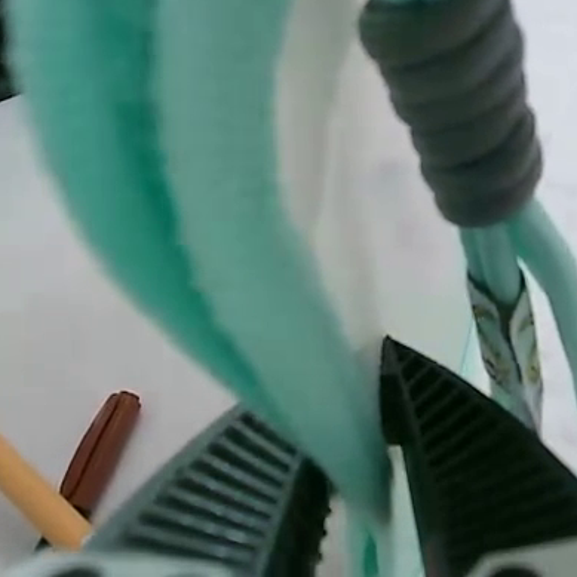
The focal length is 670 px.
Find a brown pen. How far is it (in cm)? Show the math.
Pixel: (98, 451)
Edge pixels: (80, 441), (117, 460)
Span in the image = sqrt((117 - 80)**2 + (460 - 441)**2) = 42 px
Physical span ~ 1.3 cm
Depth = focal length * physical span / span in the image = 670 * 1.3 / 42 = 20.7 cm
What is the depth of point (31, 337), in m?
0.242
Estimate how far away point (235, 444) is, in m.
0.096
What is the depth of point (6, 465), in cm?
19.4
